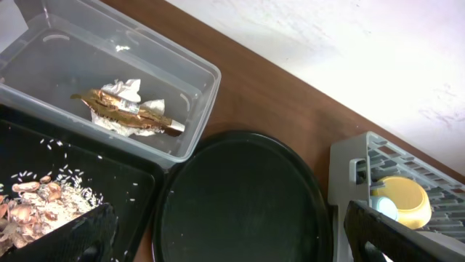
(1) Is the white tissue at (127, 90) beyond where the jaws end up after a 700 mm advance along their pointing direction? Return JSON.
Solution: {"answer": false}
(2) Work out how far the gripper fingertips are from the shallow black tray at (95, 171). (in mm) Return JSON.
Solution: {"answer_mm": 345}
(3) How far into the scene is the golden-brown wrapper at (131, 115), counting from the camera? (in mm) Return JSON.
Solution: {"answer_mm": 376}
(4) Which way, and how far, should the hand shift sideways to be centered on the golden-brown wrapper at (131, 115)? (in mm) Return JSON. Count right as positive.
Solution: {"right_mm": -162}
